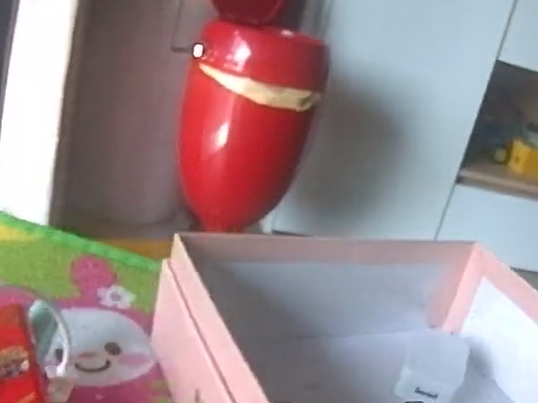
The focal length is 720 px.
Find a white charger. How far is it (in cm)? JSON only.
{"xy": [433, 371], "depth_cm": 38.7}
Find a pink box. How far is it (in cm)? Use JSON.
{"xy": [206, 381], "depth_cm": 28.5}
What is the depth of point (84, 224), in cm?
143.0
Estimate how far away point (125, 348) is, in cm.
35.4
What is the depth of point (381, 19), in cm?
159.3
